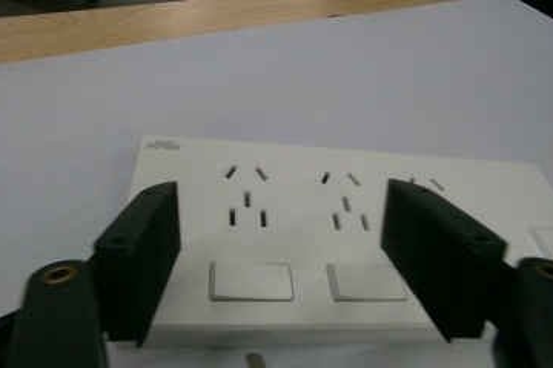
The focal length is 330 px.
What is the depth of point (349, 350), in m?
0.130
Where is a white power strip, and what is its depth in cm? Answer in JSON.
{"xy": [284, 279], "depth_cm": 11.9}
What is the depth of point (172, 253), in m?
0.105
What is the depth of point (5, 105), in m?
0.184
